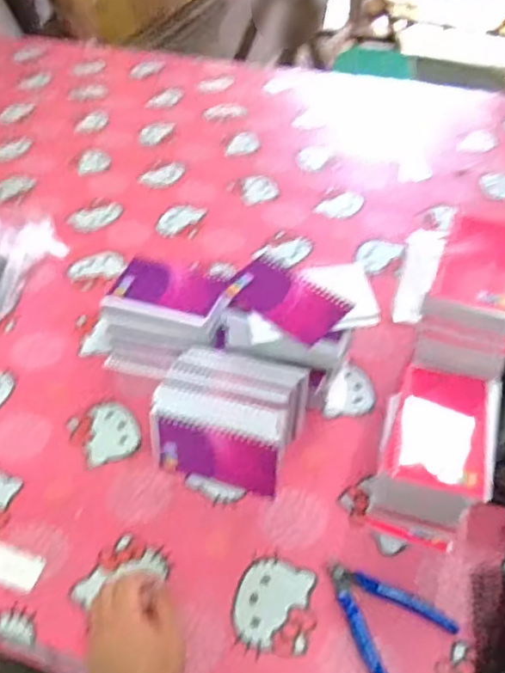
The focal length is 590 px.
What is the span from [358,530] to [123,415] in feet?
0.948

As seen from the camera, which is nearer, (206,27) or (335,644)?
(335,644)

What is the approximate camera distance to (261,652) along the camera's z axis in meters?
0.503

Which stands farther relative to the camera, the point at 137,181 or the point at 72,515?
the point at 137,181

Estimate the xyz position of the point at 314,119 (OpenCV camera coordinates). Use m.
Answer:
(0.122, -0.427, 1.152)

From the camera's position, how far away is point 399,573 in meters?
0.546

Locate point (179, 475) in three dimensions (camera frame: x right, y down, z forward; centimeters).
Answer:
(-7.8, 14.8, 62.1)

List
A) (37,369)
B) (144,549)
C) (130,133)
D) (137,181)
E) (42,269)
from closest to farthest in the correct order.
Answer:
(144,549) < (37,369) < (42,269) < (137,181) < (130,133)

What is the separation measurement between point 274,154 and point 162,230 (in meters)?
0.288

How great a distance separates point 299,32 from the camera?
7.828 feet

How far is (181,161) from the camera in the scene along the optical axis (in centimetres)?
106.5

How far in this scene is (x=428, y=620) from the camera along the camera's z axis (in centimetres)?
51.0

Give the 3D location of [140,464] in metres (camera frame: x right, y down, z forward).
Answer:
(-0.121, 0.138, 0.633)

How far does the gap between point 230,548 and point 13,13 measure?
1633 millimetres

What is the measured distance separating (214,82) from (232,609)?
43.54 inches

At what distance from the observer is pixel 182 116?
118.7cm

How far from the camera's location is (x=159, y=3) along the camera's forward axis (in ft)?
7.435

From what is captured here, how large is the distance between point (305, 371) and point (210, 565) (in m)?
0.214

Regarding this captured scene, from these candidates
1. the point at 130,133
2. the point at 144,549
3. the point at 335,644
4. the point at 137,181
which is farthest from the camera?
the point at 130,133

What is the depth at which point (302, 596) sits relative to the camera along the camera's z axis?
0.532 meters

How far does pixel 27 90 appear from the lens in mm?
1301

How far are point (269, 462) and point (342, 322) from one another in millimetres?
161
